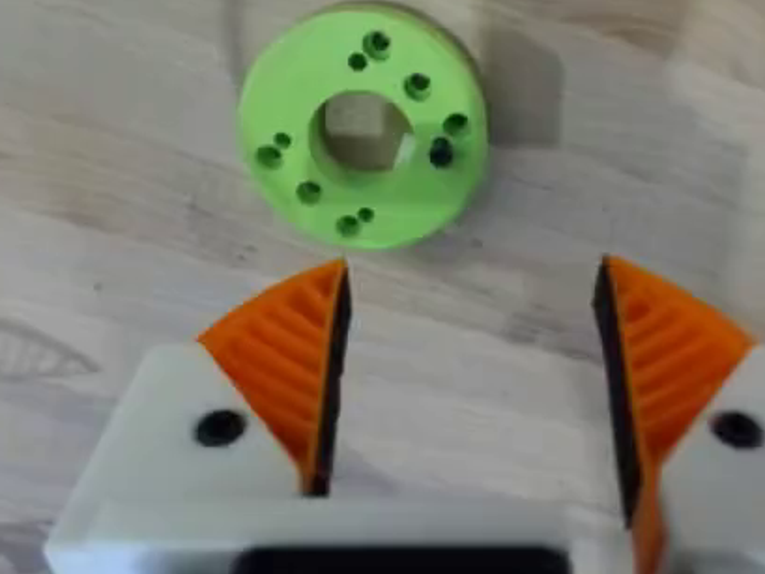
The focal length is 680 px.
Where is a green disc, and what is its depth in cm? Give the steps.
Location: (363, 47)
Edge pixels: (240, 126), (485, 126)
Apparent size = 485 − 240 = 245 px
True size ≈ 8.6 cm
Distance = focal length × true size ÷ apparent size = 680 × 8.6 ÷ 245 = 23.9 cm
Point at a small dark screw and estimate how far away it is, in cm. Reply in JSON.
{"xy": [737, 429], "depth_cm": 11.8}
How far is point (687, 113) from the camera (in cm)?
25.6
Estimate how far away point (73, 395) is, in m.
0.33
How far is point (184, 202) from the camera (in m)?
0.28
